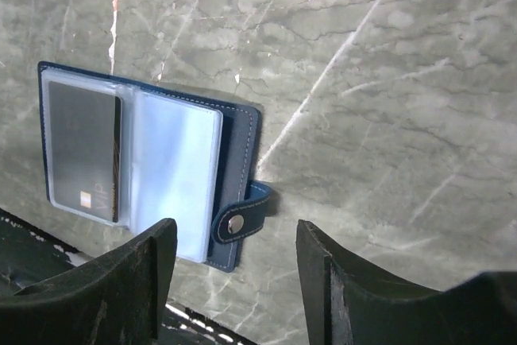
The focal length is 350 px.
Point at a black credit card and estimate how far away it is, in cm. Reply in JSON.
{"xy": [85, 110], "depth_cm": 21.1}
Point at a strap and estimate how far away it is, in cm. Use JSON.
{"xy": [239, 219], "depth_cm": 17.4}
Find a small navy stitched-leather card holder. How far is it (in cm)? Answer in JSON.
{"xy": [174, 137], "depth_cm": 19.0}
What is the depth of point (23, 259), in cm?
30.8
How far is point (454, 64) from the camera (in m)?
0.143
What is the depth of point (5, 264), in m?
0.320
